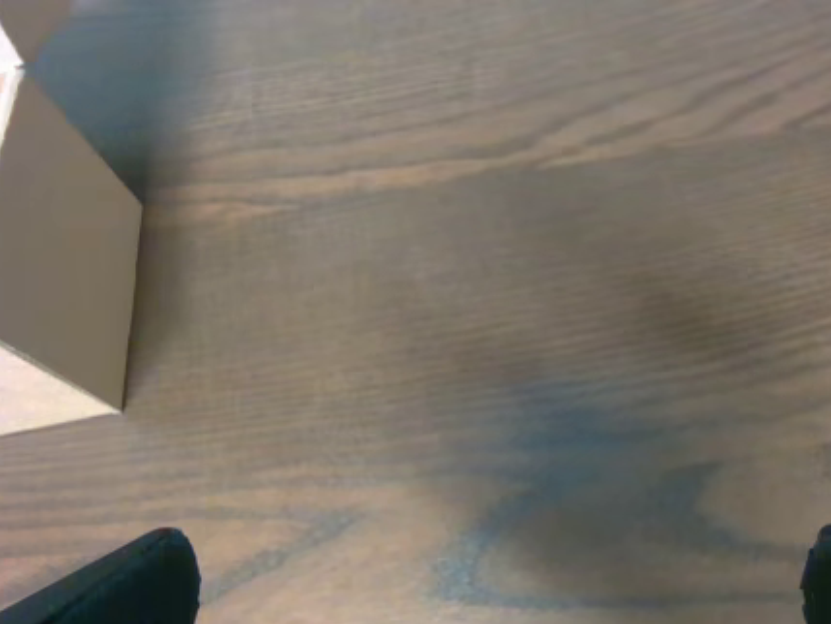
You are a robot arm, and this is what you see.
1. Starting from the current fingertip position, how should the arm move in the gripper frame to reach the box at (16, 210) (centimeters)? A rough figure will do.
left 20, up 2, forward 19
